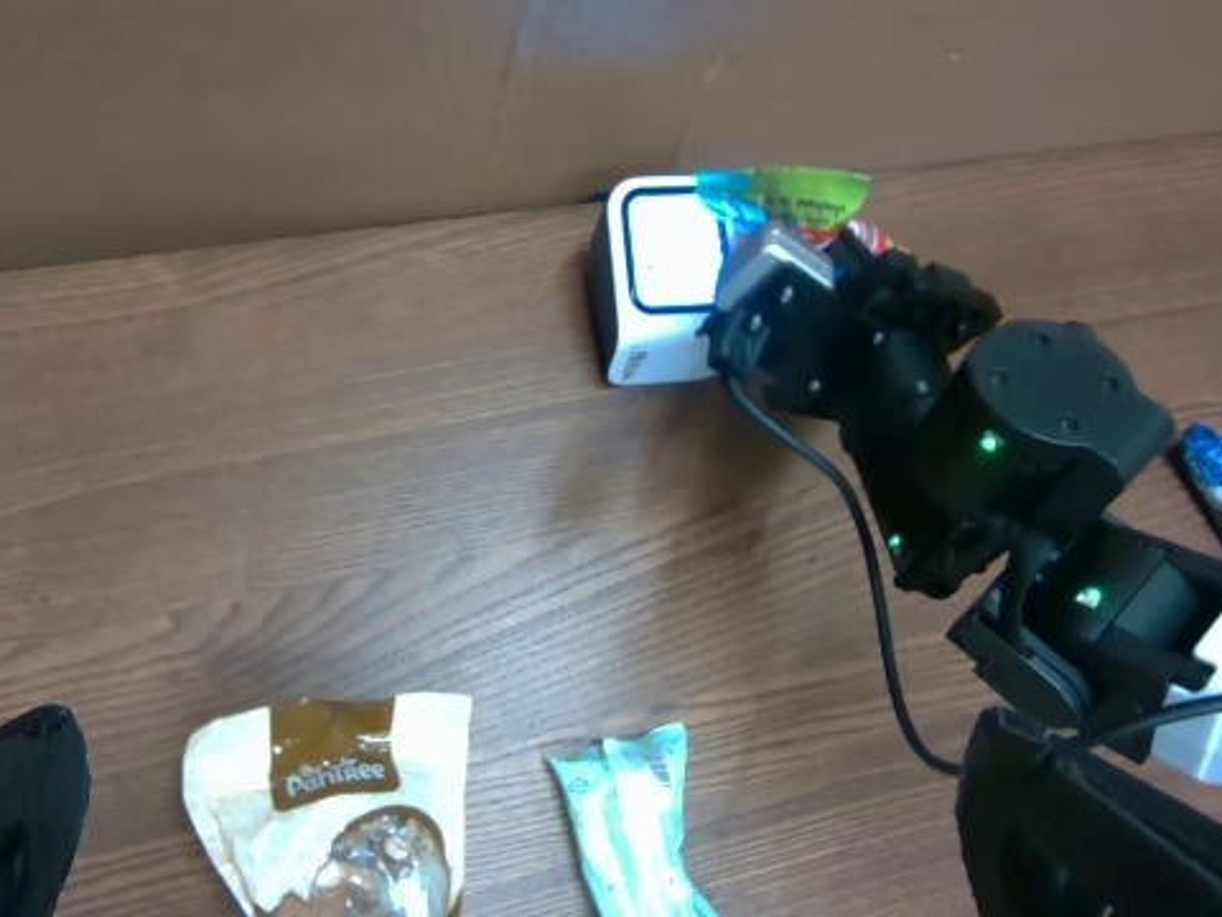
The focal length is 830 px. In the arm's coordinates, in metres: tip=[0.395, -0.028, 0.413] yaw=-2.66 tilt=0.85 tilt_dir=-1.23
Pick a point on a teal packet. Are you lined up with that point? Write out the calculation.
Teal packet: at (622, 780)
Where the gripper would land if lowered straight down: (390, 784)
Gap right in the picture: about 0.135 m
Gap up in the picture: about 0.004 m
Picture right, in the arm's axes = (cos(yaw), sin(yaw)) = (cos(-2.66), sin(-2.66)) = (-0.886, -0.463)
Picture up, in the arm's axes = (-sin(yaw), cos(yaw)) = (0.463, -0.886)
Move = gap right * picture right + gap up * picture up = 0.135 * (-0.886, -0.463) + 0.004 * (0.463, -0.886) = (-0.118, -0.066) m
Target = tip + move = (0.395, -0.028) + (-0.118, -0.066) = (0.277, -0.094) m
Distance to move = sqrt((-0.118)^2 + (-0.066)^2) = 0.135 m
Lined up (within 0.02 m)? 0.135 >= 0.02, so no
